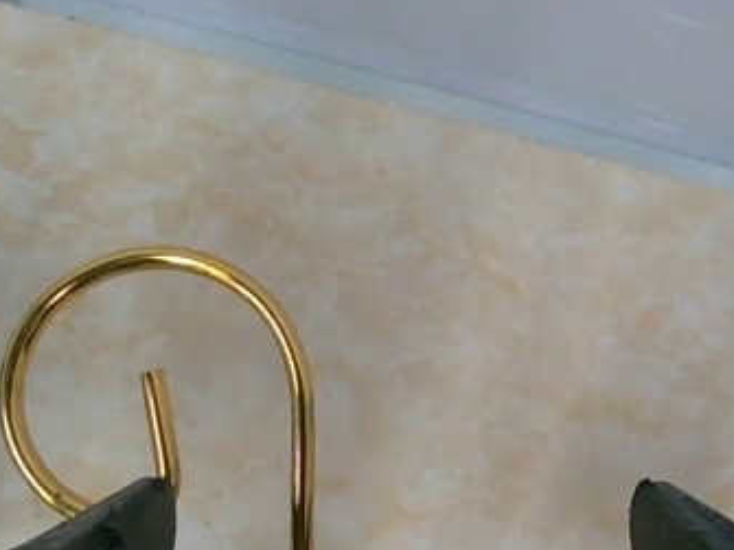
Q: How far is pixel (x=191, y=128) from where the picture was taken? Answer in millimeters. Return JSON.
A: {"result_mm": 488}
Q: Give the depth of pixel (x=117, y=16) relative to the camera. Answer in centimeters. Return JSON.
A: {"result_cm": 51.2}
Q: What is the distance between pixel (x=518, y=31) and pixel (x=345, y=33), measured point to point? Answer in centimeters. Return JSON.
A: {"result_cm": 10.2}
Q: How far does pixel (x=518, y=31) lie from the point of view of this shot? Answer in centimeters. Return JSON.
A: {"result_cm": 43.5}
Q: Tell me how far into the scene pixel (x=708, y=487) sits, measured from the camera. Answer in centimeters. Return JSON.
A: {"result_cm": 41.1}
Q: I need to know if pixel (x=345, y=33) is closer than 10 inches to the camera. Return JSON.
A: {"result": false}
